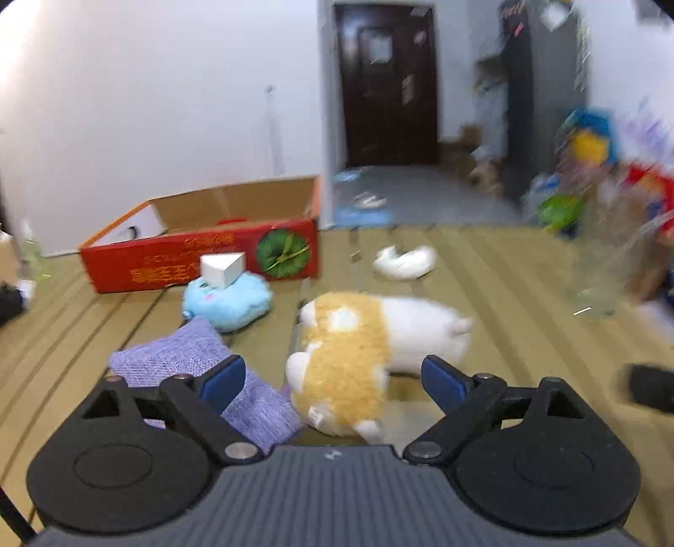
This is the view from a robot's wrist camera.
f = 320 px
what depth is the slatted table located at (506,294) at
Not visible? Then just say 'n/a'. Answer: 0.30 m.
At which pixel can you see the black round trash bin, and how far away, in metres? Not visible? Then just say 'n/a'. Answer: n/a
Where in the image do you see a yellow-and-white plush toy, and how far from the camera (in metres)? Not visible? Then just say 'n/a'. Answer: (362,354), 0.17 m
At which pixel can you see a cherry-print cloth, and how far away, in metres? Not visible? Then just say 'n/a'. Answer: n/a
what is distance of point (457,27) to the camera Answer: 2.66 m.
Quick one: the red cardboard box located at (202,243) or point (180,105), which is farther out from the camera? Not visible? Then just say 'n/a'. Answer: Point (180,105).
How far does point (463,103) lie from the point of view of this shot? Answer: 3.17 m.
